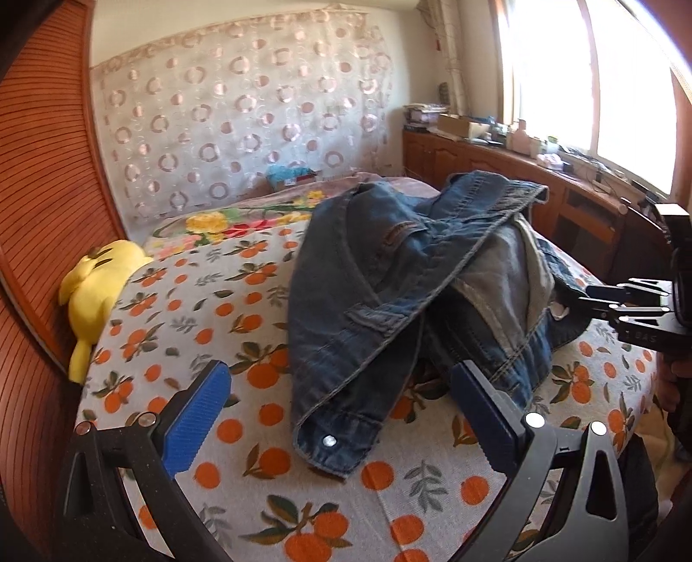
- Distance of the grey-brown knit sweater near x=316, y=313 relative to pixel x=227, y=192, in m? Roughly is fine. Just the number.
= not in frame
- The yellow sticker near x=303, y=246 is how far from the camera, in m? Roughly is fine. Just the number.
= no yellow sticker in this image
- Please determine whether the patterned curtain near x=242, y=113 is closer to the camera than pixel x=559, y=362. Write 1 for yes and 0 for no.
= 0
